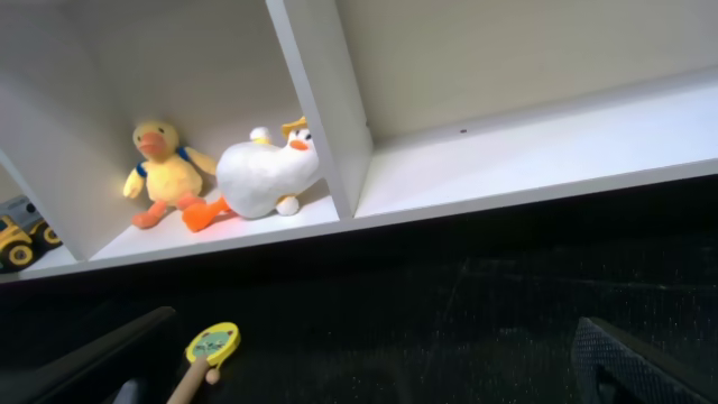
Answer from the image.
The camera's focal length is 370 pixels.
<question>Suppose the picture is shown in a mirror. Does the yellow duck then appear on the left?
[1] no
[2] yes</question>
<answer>1</answer>
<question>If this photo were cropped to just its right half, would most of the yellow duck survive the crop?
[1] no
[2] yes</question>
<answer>1</answer>
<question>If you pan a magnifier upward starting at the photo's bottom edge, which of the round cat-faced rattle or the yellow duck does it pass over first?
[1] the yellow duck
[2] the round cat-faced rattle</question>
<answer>2</answer>
